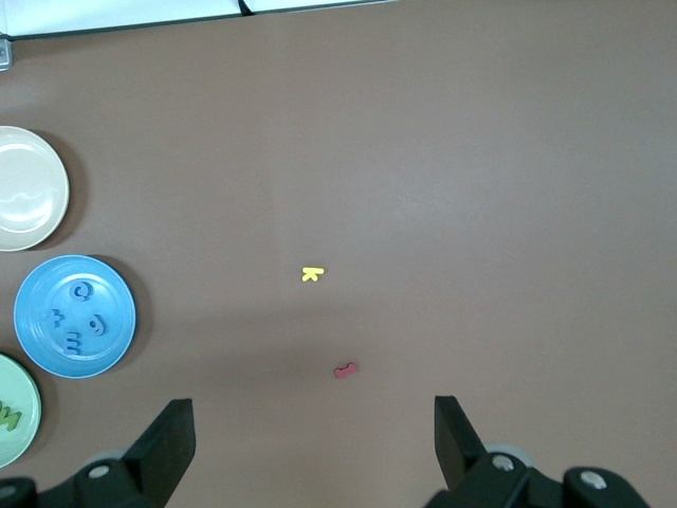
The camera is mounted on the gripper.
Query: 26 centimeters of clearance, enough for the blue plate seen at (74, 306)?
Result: Yes
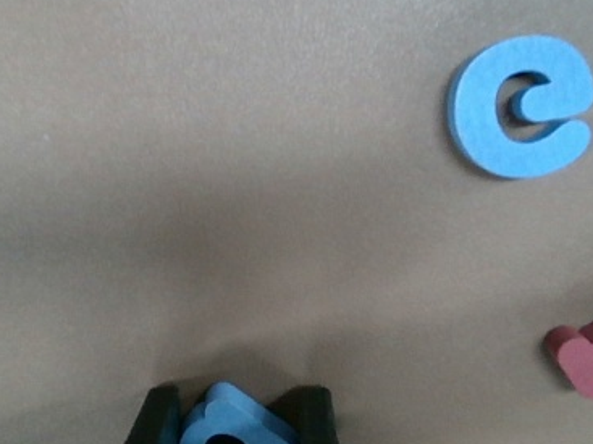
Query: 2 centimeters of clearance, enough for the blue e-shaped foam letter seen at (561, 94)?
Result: No
